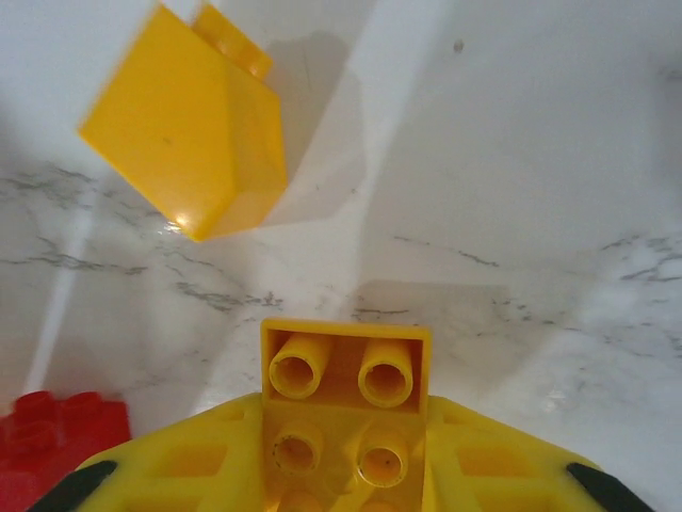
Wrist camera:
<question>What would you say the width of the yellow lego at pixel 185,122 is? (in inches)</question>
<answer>My estimate is 1.6 in.</answer>
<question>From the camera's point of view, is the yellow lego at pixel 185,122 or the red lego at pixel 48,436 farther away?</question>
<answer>The red lego is farther.</answer>
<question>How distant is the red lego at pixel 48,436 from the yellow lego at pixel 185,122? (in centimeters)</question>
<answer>Straight line: 8.5 cm.</answer>
